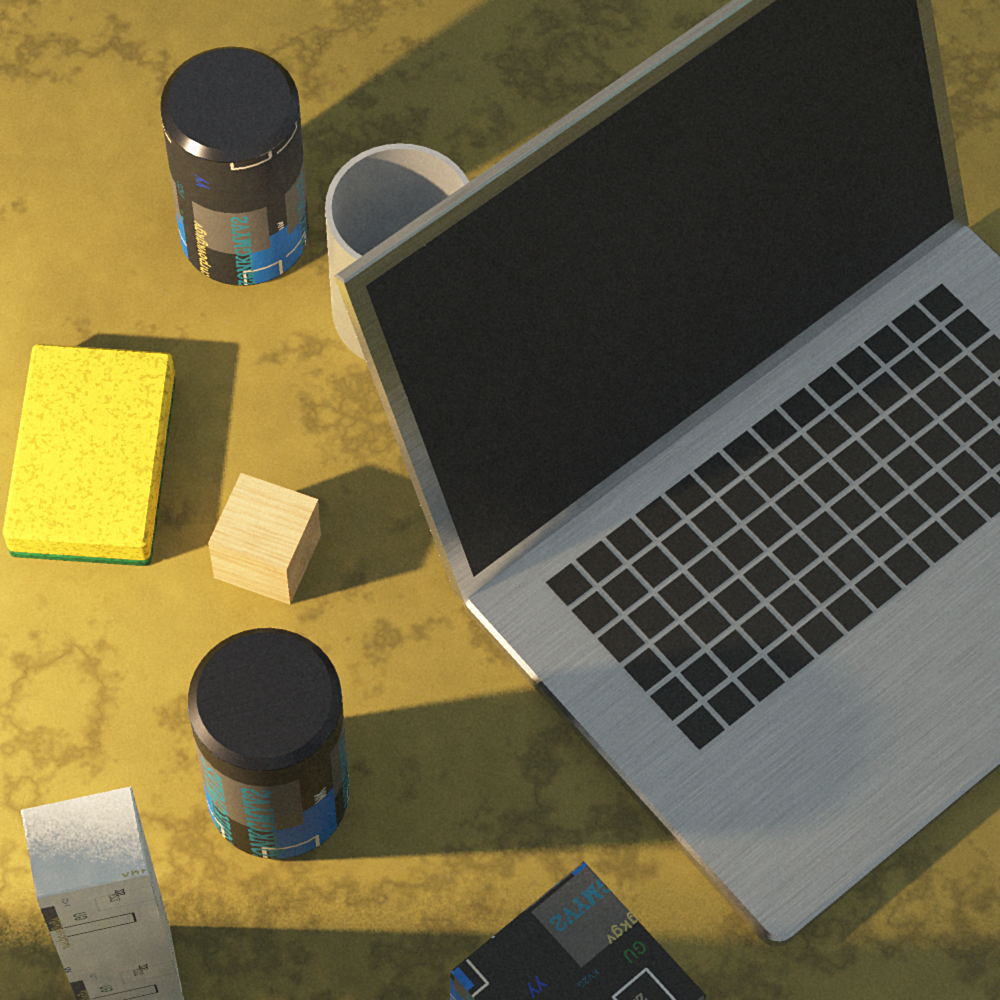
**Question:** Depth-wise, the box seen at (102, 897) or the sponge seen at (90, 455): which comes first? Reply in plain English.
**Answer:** The closer one is the box.

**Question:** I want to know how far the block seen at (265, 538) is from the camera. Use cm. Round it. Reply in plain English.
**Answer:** It's about 133 centimetres away.

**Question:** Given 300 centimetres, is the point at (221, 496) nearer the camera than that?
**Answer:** Yes.

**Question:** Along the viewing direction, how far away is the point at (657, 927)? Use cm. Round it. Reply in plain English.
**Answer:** Looks like 129 centimetres.

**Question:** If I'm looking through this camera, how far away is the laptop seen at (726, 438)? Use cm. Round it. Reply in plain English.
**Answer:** Close to 139 centimetres.

